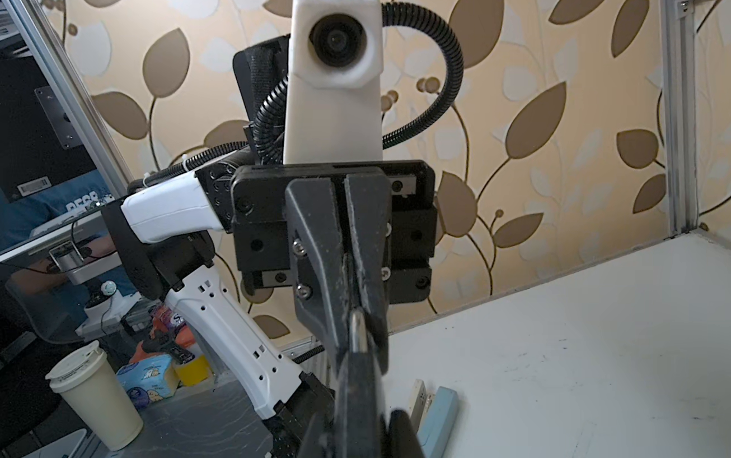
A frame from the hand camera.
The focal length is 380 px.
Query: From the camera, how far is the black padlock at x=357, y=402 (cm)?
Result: 9.1 centimeters.
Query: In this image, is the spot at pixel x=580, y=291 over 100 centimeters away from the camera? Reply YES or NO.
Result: NO.
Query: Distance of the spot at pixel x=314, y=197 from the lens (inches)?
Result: 6.2 inches.
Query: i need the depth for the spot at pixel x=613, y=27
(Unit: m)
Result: 0.665 meters.
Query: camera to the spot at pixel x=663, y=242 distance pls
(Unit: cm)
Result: 74.5 centimeters.
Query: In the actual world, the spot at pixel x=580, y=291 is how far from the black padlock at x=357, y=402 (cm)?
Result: 73.2 centimeters.
